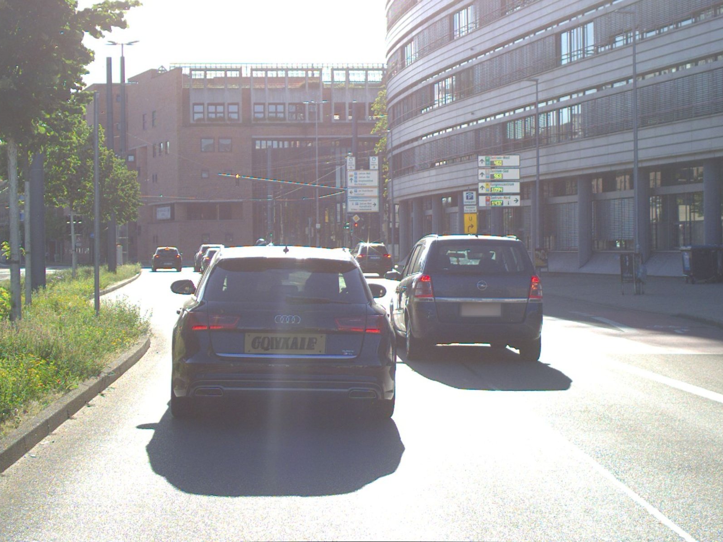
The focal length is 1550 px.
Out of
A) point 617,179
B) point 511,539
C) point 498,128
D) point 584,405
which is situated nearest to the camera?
point 511,539

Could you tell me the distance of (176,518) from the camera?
8.79 meters

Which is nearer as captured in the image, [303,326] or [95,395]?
[303,326]

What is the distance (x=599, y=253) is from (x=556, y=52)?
9545 mm

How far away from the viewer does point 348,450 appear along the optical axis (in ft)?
38.3

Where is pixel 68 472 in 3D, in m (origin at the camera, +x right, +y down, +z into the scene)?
(-1.98, 1.35, 10.46)

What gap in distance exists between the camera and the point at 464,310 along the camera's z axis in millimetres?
18977

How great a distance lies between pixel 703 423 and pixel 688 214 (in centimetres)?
4640

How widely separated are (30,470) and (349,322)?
2.68 m

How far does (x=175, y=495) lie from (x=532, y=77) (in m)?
64.4

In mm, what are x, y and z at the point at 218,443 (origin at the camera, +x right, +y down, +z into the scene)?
(-1096, 1310, 11815)

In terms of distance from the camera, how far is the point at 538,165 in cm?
6604

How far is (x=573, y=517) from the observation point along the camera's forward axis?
8.98 m

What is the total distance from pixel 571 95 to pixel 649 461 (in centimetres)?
5714

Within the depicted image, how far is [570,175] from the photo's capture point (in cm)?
6752

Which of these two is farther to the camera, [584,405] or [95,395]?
[584,405]

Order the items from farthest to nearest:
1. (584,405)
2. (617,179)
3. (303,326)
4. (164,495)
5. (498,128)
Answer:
1. (498,128)
2. (617,179)
3. (584,405)
4. (303,326)
5. (164,495)

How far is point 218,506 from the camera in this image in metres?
9.23

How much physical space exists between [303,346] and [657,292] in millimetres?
37290

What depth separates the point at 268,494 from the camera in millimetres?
9633

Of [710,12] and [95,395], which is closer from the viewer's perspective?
[95,395]

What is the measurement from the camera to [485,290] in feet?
62.1

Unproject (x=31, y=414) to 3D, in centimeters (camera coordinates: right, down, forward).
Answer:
(-262, 113, 1228)
